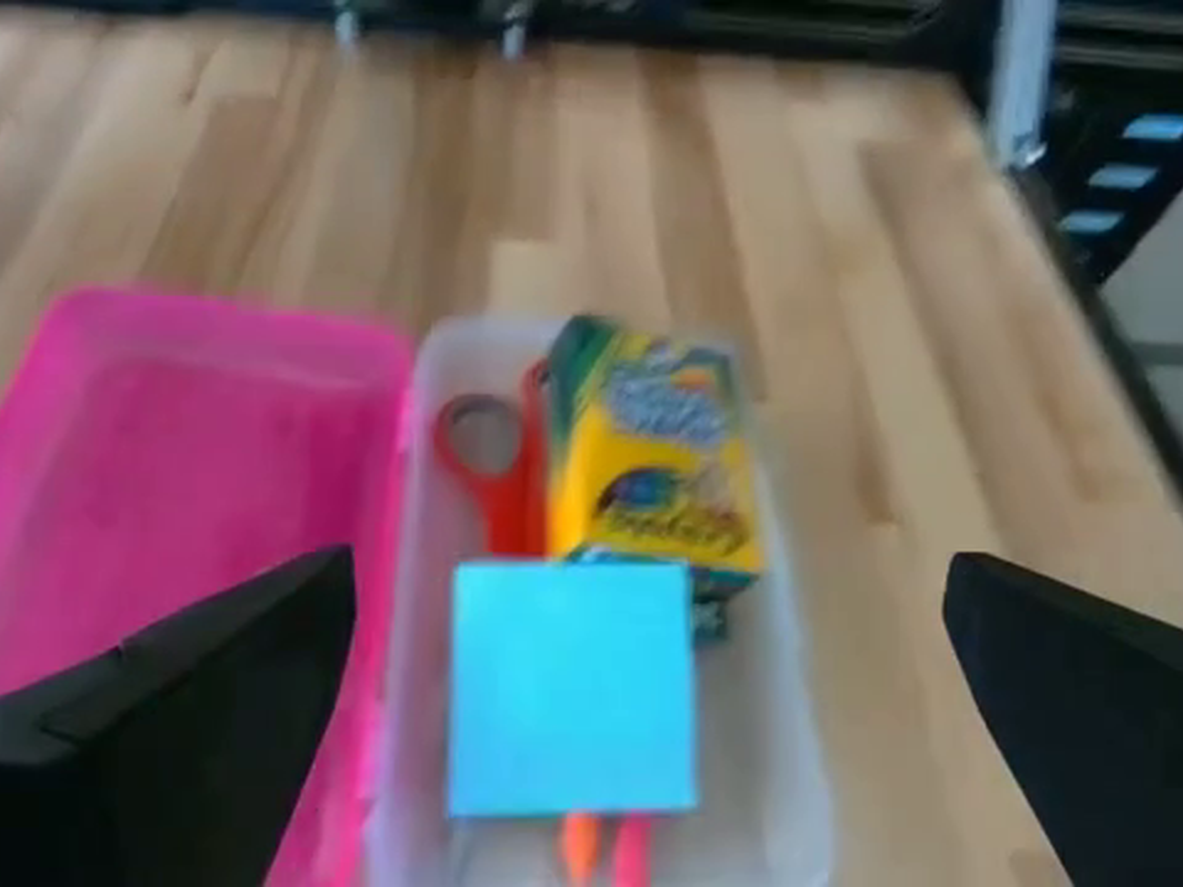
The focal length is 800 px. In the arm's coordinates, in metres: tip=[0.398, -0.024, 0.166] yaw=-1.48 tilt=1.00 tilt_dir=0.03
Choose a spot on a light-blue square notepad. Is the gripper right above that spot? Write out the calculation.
Light-blue square notepad: at (573, 681)
Where the gripper would land: (580, 850)
Offset right in the image ≈ -0.005 m
Offset up in the image ≈ 0.044 m
Image right, in the arm's axes = (cos(yaw), sin(yaw)) = (cos(-1.48), sin(-1.48)) = (0.091, -0.996)
Image up, in the arm's axes = (-sin(yaw), cos(yaw)) = (0.996, 0.091)
Move = offset right × image right + offset up × image up = -0.005 × (0.091, -0.996) + 0.044 × (0.996, 0.091) = (0.043, 0.009) m
New position = tip + move = (0.398, -0.024) + (0.043, 0.009) = (0.441, -0.015) m
Length of the move = √(0.043² + 0.009²) = 0.044 m
Lined up (within 0.02 m)? 0.044 ≥ 0.02, so no
